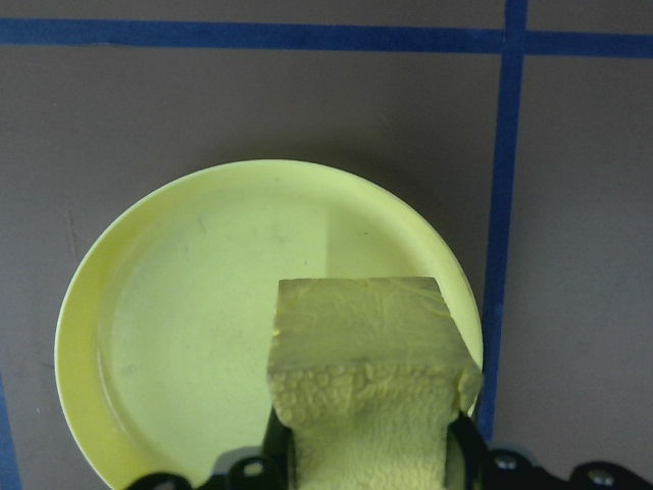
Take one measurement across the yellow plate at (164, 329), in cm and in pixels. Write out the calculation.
Physical size ≈ 16.9 cm
Edge pixels: (58, 386), (432, 228)
Apparent size = √((432 - 58)² + (386 - 228)²) = 406 px
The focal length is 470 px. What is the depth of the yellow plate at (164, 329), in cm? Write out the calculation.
Depth = focal length · physical size / apparent size = 470 · 16.9 / 406 = 19.6 cm
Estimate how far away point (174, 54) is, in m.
0.191
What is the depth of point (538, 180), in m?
0.214
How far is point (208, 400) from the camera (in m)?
0.223
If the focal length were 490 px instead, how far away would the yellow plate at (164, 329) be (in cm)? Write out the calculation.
Depth = focal length · physical size / apparent size = 490 · 16.9 / 406 = 20.4 cm
